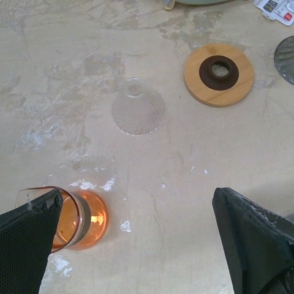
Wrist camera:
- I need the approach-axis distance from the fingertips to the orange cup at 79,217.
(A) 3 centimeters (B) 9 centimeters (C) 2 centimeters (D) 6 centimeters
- (D)
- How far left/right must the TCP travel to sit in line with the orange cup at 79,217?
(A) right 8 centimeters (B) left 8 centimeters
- (B)
